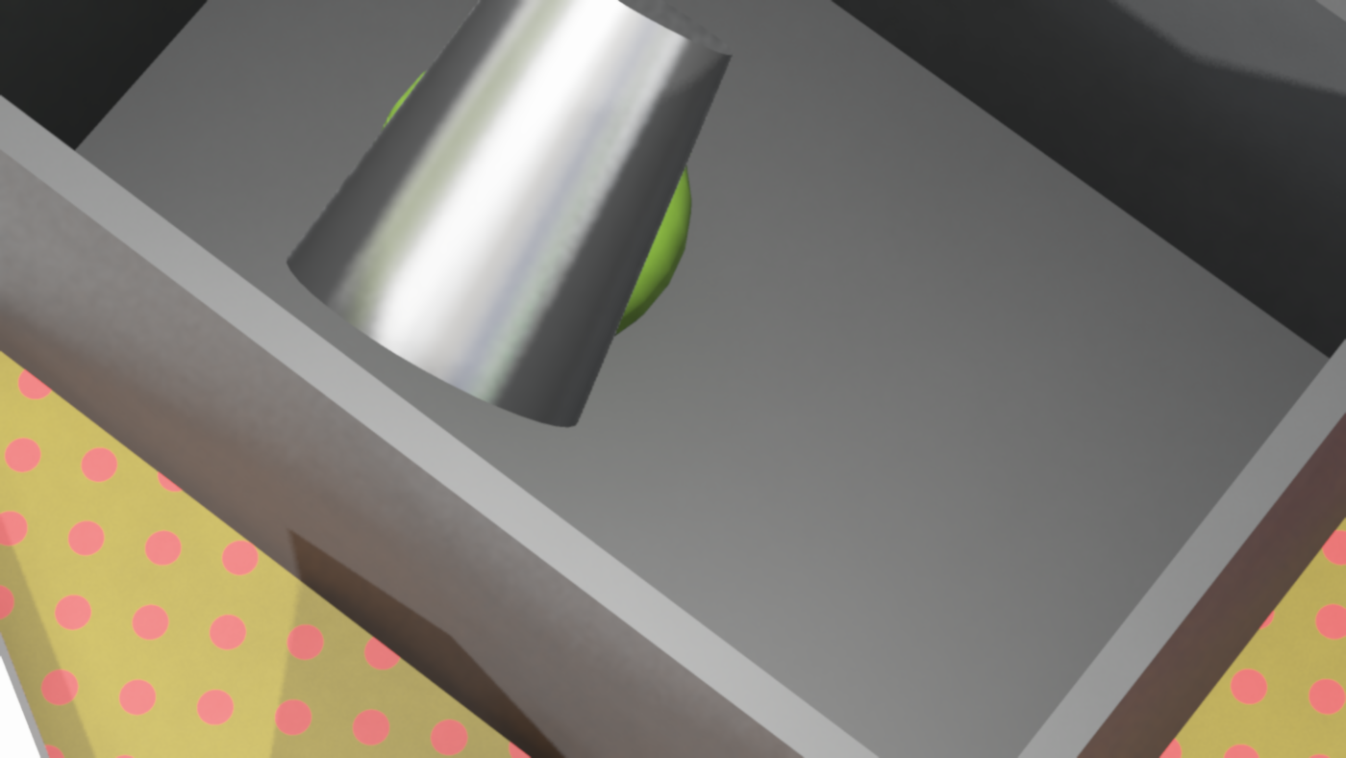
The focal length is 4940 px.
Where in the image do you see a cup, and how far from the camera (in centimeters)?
(518, 196), 103.3 centimeters

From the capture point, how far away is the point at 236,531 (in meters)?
1.149

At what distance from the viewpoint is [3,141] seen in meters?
0.998

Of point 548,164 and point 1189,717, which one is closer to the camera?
point 548,164

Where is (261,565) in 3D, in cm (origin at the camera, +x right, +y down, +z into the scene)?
(-9.5, 4.3, 114.7)

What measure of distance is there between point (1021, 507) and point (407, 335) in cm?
18.3

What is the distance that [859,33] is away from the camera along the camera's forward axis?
1.189 m

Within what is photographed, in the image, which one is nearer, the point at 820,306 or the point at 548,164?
the point at 548,164

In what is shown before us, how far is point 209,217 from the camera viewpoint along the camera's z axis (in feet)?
3.845

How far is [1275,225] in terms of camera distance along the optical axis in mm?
1120

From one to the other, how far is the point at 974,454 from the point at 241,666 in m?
0.177

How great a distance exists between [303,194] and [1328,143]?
0.833 ft

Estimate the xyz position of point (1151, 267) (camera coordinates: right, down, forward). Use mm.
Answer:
(113, -26, 1170)

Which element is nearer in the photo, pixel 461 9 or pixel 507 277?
pixel 507 277

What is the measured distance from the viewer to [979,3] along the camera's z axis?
1131 millimetres

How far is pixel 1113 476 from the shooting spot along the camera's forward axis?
115.3 cm

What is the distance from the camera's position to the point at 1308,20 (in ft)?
3.349

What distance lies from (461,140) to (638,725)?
128mm
